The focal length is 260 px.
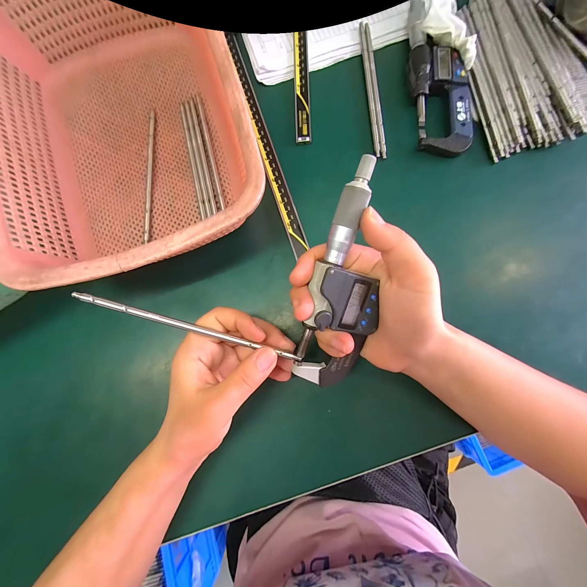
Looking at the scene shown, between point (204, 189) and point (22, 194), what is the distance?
0.501 ft

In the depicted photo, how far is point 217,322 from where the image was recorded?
188 mm

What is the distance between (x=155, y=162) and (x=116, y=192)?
5.2 cm

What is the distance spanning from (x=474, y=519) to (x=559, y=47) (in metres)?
1.112

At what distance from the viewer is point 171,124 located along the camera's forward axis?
28.3 centimetres

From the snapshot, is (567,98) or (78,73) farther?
(78,73)

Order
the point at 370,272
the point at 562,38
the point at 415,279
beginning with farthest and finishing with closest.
1. the point at 562,38
2. the point at 370,272
3. the point at 415,279

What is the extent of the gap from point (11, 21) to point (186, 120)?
0.553ft

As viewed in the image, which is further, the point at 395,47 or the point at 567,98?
the point at 395,47

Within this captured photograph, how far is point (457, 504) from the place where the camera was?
2.705ft

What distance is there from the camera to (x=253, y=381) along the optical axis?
170 millimetres

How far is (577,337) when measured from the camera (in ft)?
0.763

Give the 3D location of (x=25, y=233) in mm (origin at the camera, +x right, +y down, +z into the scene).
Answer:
(-225, -50, 214)

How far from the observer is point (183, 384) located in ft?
0.570

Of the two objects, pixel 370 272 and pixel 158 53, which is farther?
pixel 158 53

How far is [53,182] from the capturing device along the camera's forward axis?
25.7cm

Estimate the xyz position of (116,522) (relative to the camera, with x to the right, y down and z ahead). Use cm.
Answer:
(-12.0, 15.4, 17.2)

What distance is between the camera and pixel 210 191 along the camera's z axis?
0.848 ft

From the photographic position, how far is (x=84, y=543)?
0.174 meters

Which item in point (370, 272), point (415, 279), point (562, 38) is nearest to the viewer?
point (415, 279)

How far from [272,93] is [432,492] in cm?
54.7

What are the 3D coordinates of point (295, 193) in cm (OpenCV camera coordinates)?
(0.2, -10.2, 26.1)

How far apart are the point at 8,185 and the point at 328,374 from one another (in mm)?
309
